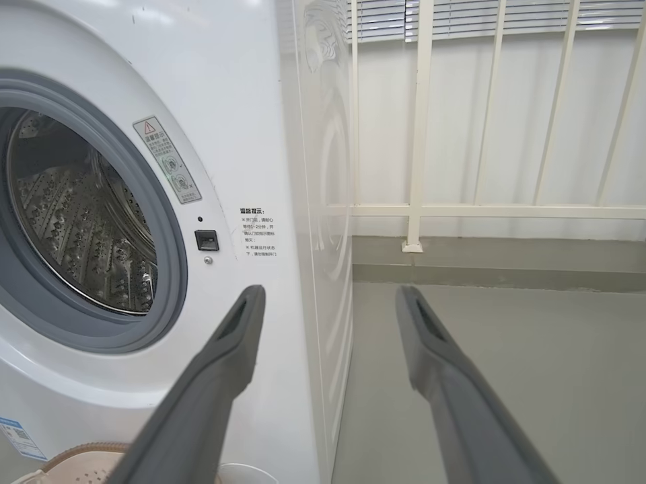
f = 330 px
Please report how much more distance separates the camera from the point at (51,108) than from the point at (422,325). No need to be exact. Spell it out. twenty-two centimetres
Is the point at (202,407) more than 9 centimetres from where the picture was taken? nope
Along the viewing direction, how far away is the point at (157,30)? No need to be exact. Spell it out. twenty-six centimetres
